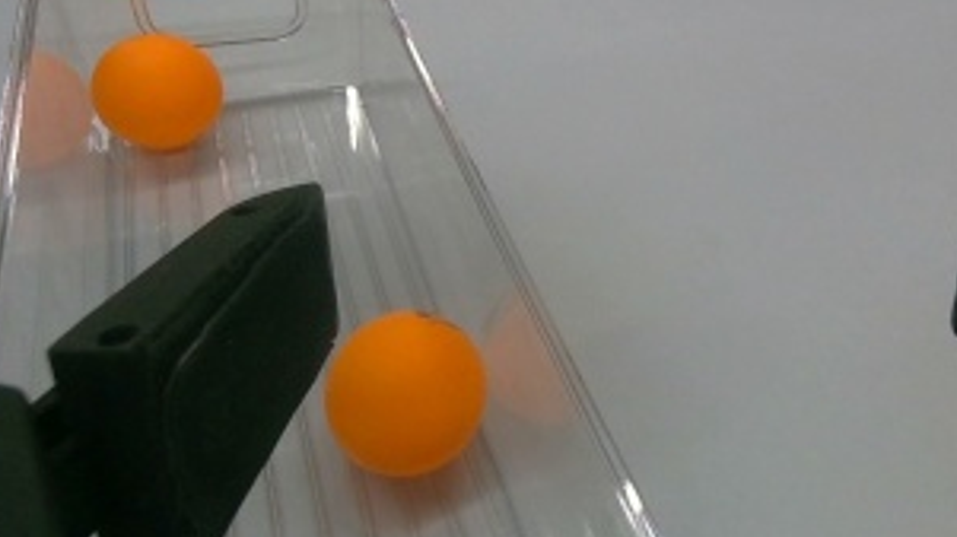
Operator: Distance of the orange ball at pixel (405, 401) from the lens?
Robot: It's 15.8 cm away.
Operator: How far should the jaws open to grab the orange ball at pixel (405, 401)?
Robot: 3.8 cm wide.
